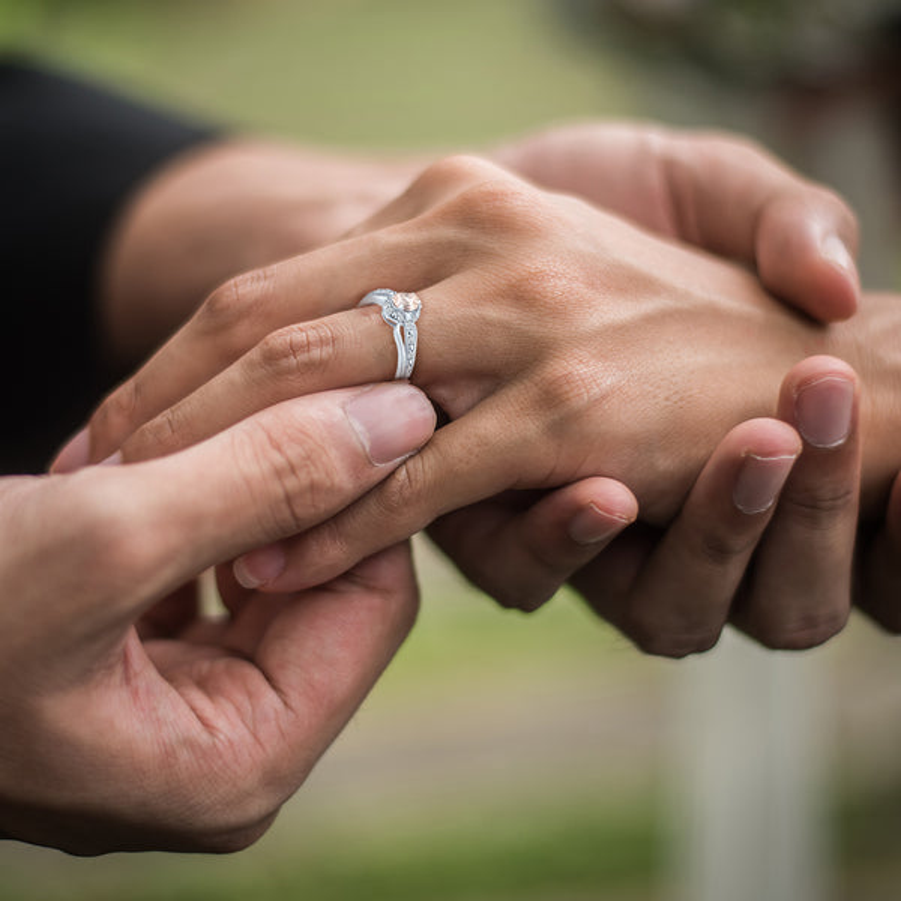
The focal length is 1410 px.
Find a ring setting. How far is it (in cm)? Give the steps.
Pixel: (400, 323)
Edges: (389, 289), (412, 374)
Size in pixels = √((412 − 389)² + (374 − 289)²) = 88 px
Physical size ≈ 2.0 cm
Distance = focal length × physical size ÷ size in pixels = 1410 × 2.0 ÷ 88 = 32.0 cm
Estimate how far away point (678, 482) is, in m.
0.332
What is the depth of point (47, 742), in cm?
28.4
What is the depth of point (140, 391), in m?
0.332
